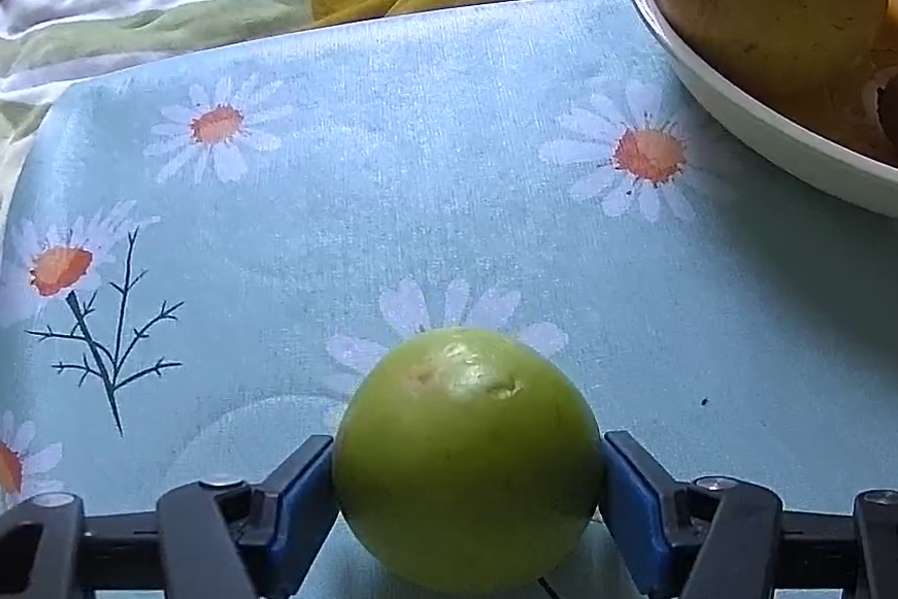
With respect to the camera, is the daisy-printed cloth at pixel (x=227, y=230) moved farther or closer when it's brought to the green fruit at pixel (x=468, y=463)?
Closer.
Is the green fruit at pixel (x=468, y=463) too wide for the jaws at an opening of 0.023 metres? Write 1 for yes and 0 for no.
1
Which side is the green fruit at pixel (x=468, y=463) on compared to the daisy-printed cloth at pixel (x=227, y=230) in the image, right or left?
Right.
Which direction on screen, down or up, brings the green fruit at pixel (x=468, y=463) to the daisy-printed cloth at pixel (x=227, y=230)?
Up.
